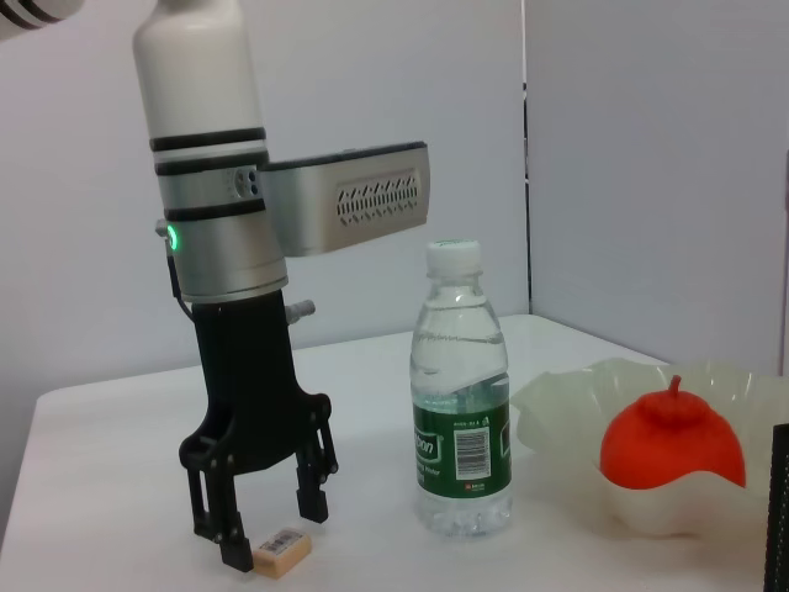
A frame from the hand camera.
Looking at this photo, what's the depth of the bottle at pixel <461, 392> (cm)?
43.1 cm.

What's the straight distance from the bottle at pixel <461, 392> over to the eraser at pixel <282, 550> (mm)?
137 mm.

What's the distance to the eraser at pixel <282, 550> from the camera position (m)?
0.433 m.

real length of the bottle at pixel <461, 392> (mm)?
178 mm.

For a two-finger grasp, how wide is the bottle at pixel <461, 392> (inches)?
2.3 in.

